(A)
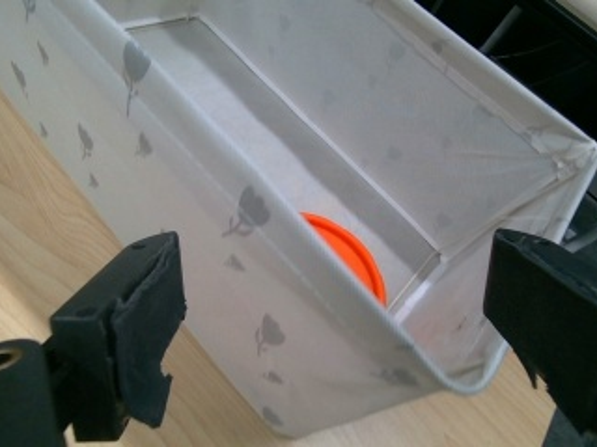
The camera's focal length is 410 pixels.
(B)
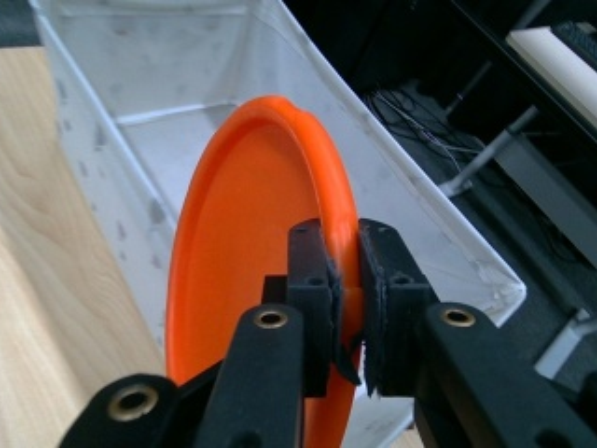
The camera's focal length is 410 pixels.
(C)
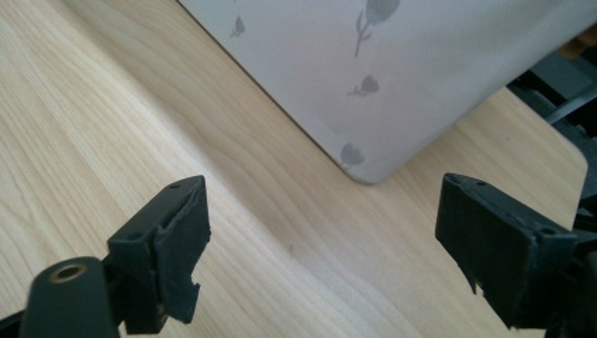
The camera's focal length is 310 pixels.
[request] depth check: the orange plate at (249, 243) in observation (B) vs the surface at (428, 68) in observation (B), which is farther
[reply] The surface at (428, 68) in observation (B), by depth.
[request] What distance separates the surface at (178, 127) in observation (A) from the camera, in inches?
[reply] Looks like 7.7 inches.
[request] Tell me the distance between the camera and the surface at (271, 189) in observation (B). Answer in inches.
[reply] Its depth is about 7.5 inches.
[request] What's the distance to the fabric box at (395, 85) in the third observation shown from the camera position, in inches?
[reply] The depth is 6.8 inches.
